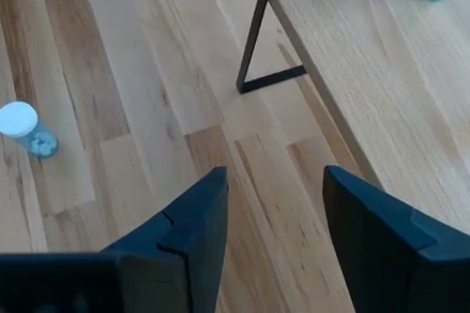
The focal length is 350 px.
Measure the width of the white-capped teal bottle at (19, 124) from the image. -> 2.3 cm
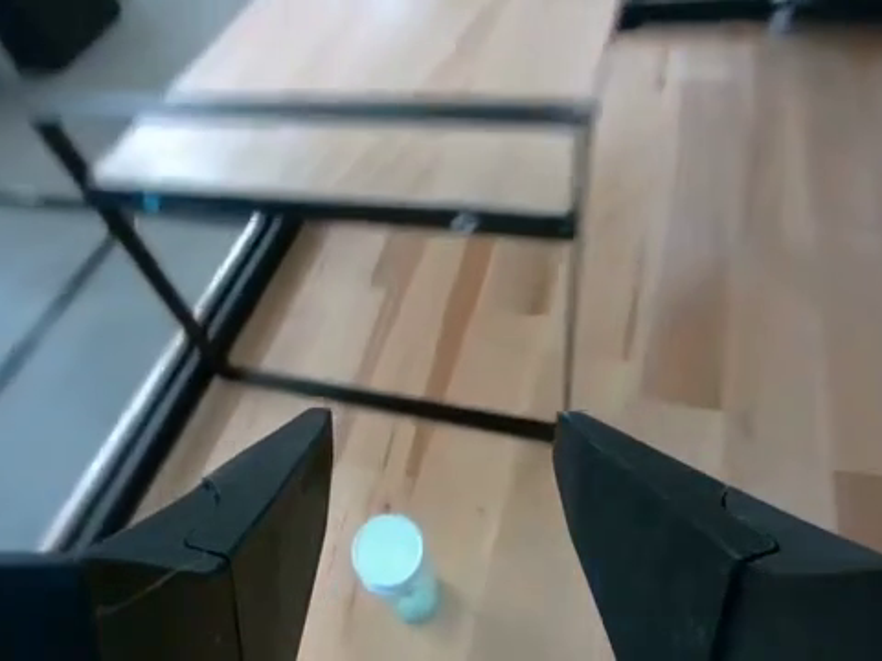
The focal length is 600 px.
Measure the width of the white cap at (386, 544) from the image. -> 2.5 cm
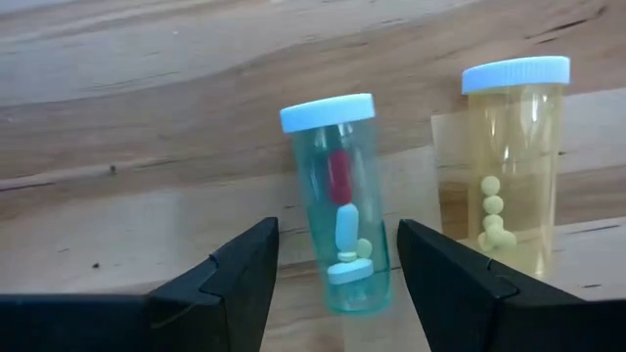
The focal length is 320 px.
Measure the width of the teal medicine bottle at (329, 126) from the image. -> 2.3 cm
